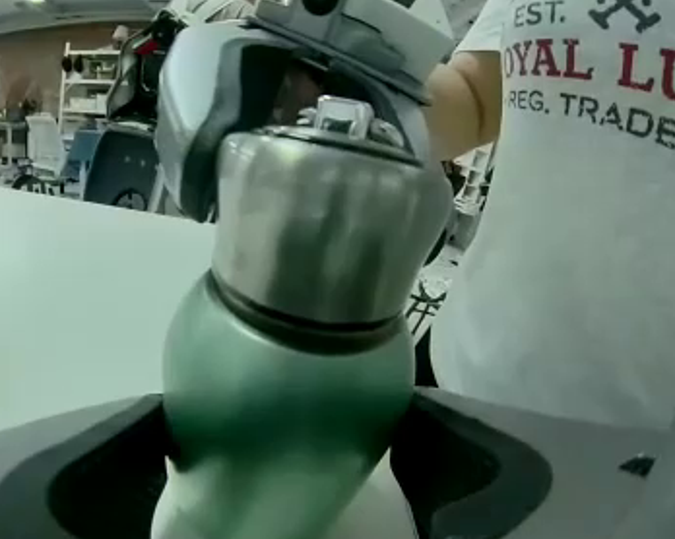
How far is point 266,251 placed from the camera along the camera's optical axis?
6.9 centimetres

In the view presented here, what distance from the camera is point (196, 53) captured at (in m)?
0.071

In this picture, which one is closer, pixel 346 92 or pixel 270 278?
pixel 270 278

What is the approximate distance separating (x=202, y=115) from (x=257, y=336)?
0.185 feet

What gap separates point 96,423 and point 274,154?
9.5 centimetres

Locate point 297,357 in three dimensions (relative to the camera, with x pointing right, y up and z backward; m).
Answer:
(-0.010, -0.023, -0.073)

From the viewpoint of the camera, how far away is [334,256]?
6.9 centimetres

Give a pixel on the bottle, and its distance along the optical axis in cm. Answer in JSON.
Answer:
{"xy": [284, 439], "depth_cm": 7.7}

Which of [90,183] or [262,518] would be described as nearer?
[262,518]

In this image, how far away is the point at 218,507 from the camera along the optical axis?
0.283 feet

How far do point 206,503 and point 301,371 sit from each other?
7.5 centimetres

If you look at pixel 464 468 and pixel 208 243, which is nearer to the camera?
pixel 464 468

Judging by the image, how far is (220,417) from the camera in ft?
0.245

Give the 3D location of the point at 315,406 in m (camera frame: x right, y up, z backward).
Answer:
(-0.005, -0.037, -0.075)

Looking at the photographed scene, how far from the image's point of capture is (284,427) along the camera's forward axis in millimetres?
75

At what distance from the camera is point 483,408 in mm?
92

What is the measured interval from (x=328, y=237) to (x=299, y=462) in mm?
69

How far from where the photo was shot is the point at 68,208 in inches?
12.12
